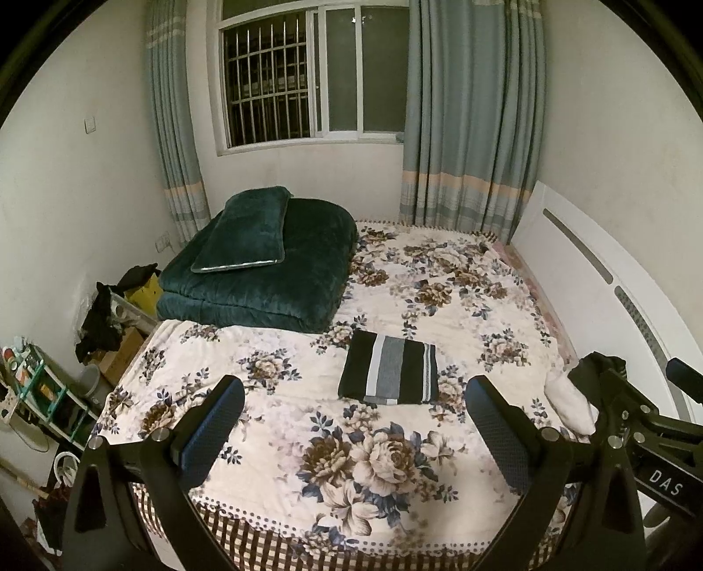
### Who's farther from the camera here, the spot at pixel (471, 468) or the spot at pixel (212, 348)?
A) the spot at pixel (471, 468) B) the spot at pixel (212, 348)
B

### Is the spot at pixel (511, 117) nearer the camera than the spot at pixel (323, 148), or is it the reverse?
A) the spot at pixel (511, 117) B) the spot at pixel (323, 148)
A

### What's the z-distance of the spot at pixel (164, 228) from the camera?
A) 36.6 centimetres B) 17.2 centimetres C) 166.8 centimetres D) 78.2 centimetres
C

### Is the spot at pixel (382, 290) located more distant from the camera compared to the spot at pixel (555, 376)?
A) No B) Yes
B

